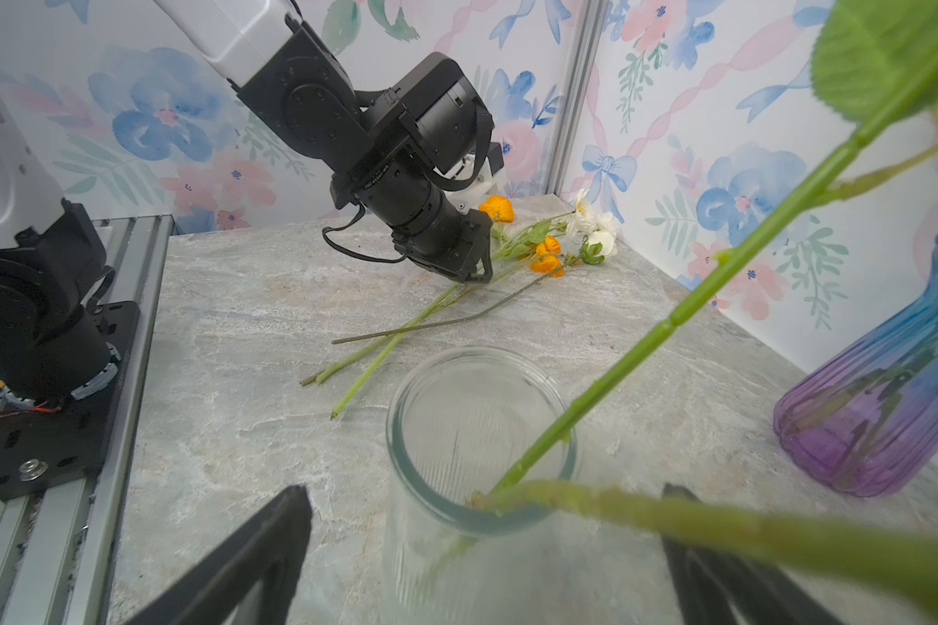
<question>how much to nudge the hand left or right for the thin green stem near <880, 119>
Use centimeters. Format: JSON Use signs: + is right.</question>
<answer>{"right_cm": 9.6}</answer>
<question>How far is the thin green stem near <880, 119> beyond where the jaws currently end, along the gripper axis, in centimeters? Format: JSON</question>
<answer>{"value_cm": 3.4}</answer>
